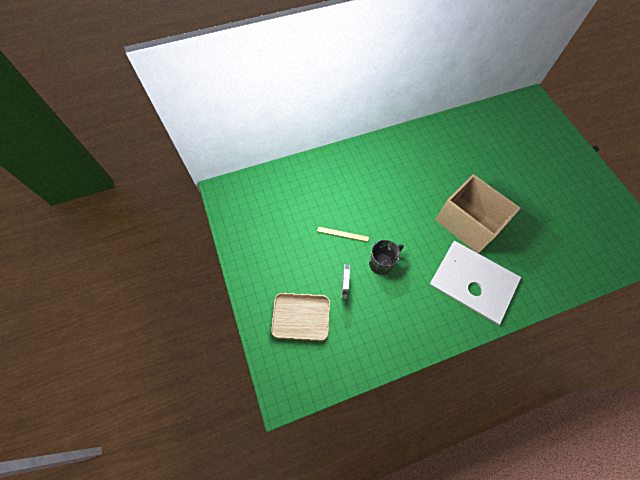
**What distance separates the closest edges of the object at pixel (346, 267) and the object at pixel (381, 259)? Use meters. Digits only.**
0.069

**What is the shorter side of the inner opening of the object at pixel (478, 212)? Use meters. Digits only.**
0.117

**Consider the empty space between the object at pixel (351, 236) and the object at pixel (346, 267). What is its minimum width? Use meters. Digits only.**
0.121

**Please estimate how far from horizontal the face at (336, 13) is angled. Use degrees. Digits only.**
90

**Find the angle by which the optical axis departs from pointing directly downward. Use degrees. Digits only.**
25

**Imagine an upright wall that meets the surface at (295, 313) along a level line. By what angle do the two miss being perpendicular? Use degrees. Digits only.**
0

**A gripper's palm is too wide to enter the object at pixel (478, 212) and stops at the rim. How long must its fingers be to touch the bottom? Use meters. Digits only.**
0.114

